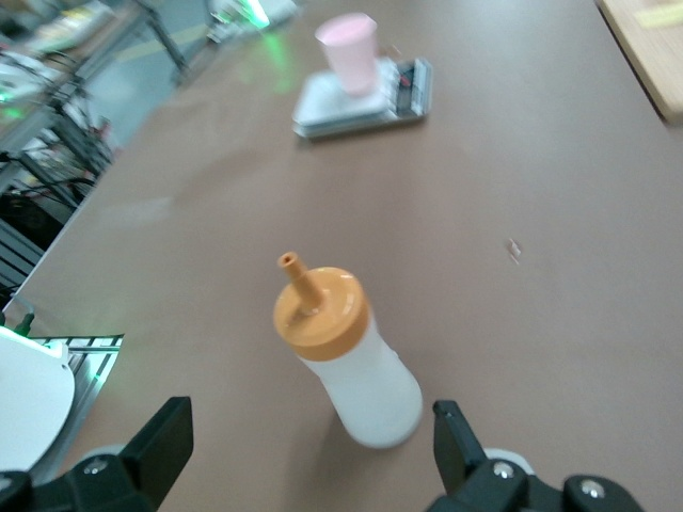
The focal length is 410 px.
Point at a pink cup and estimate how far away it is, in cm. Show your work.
Pixel: (347, 37)
Edge pixels: (329, 65), (376, 43)
Span in the image = √((376 - 329)² + (65 - 43)²) = 52 px
Physical span ≈ 7.0 cm
Distance = focal length × physical span / span in the image = 410 × 7.0 / 52 = 55.2 cm
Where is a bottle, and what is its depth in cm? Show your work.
Pixel: (323, 317)
Edge pixels: (309, 367), (377, 328)
Span in the image = √((377 - 309)² + (367 - 328)²) = 78 px
Physical span ≈ 4.6 cm
Distance = focal length × physical span / span in the image = 410 × 4.6 / 78 = 24.2 cm
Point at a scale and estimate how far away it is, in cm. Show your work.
Pixel: (326, 112)
Edge pixels: (295, 108), (430, 84)
Span in the image = √((430 - 295)² + (108 - 84)²) = 137 px
Physical span ≈ 20.6 cm
Distance = focal length × physical span / span in the image = 410 × 20.6 / 137 = 61.6 cm
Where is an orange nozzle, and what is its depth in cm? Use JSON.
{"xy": [312, 296], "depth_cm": 22.1}
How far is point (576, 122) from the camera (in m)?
0.489
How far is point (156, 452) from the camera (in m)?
0.121
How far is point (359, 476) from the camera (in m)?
0.319
